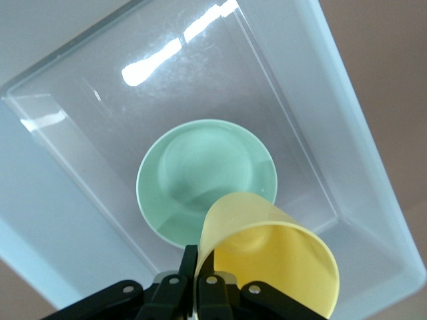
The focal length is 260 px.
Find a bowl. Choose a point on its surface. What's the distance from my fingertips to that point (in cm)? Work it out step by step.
Where the fingertips would meet: pixel (199, 260), depth ≈ 16.4 cm
Bowl: pixel (200, 177), depth ≈ 26.4 cm
Ahead = object depth − fingertip depth = 26.4 − 16.4 = 10.0 cm
Right of the fingertips ≈ -0.5 cm
Down from the fingertips ≈ -4.8 cm
Distance = √(ahead² + right² + down²) = √(10.0² + (-0.5)² + (-4.8)²) = 11.1 cm
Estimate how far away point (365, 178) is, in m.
0.206
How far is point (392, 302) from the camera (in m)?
0.205
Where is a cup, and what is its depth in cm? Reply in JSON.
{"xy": [266, 260], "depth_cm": 20.2}
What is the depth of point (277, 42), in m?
0.214
